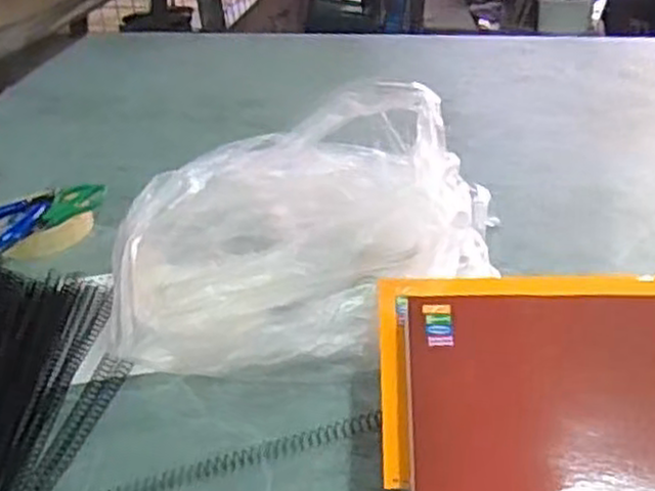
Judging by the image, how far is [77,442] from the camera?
553mm

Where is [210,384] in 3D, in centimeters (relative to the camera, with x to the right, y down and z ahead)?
(-9.1, 10.8, 60.2)

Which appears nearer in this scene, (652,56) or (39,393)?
(39,393)

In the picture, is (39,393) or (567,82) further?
(567,82)

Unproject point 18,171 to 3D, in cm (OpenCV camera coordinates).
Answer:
(-40.2, -9.7, 99.6)

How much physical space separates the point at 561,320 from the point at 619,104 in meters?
0.586

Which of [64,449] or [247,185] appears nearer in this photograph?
[64,449]

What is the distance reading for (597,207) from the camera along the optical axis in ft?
2.683

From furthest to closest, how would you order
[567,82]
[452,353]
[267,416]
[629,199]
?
[567,82] → [629,199] → [267,416] → [452,353]

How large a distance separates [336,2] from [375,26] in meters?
0.125

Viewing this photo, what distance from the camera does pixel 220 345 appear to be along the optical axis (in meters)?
0.592

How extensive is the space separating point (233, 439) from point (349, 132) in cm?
31.0

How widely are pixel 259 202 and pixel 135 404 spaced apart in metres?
0.241

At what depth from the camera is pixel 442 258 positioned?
620 mm

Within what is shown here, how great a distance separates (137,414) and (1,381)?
111 mm

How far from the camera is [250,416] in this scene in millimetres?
572

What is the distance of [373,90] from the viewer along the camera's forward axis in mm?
677

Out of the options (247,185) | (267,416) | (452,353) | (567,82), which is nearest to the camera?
(452,353)

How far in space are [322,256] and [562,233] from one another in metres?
0.289

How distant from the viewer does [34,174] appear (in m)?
0.989

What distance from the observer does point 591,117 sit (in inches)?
39.63

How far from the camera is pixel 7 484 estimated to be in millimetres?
522

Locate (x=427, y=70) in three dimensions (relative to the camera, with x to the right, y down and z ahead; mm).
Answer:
(151, -266, 1181)
